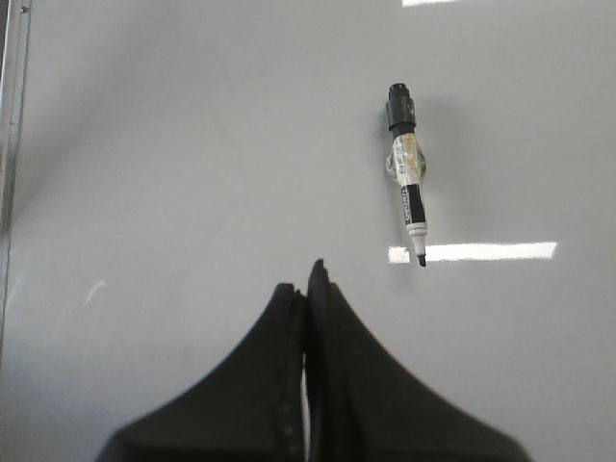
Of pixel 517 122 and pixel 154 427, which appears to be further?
pixel 517 122

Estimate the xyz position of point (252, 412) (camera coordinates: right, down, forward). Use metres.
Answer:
(-0.007, 0.027, 0.063)

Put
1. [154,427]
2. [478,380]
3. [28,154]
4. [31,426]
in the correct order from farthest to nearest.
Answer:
[28,154] > [31,426] > [478,380] > [154,427]

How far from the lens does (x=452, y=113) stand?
36.7 cm

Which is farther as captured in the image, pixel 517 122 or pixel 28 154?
pixel 28 154

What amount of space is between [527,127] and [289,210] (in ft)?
0.63

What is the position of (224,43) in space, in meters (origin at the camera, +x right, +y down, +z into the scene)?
(-0.072, -0.141, 0.403)

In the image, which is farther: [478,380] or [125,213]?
[125,213]

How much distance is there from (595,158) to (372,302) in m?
0.19

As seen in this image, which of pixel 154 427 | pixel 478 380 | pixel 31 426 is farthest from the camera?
pixel 31 426

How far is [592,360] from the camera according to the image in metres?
0.32

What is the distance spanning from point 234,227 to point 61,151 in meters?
0.17

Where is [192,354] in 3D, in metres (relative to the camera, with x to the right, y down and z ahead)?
(-0.087, 0.108, 0.353)

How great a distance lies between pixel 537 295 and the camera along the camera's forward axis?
0.33 meters

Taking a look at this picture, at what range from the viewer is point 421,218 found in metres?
0.33

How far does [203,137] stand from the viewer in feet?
1.27

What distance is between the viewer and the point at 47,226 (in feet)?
1.26

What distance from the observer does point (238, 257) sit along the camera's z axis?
36.3cm

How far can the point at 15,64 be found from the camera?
16.47 inches

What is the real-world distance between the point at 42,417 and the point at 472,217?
352 mm

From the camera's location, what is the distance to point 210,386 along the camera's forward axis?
71 millimetres

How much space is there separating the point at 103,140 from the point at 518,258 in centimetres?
33.9

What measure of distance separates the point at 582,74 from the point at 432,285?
0.649 ft
